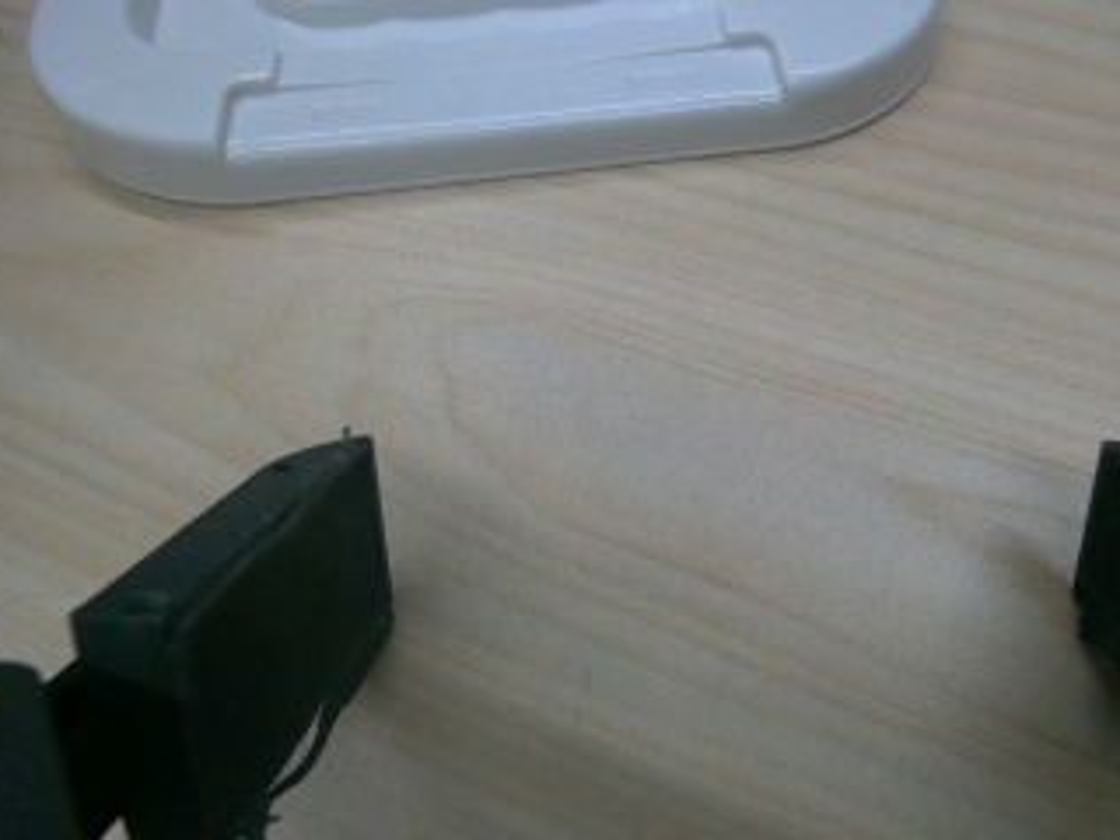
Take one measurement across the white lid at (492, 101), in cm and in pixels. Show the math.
Actual size ≈ 14.4 cm
Edges: (50, 101), (897, 101)
Size in pixels = 897 - 50 = 847 px
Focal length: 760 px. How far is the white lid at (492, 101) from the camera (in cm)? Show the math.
Distance = focal length × actual size / size in pixels = 760 × 14.4 / 847 = 12.9 cm
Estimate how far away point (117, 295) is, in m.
0.121
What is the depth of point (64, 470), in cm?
10.7
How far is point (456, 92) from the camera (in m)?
0.129
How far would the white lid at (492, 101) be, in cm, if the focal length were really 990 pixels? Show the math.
Distance = focal length × actual size / size in pixels = 990 × 14.4 / 847 = 16.8 cm
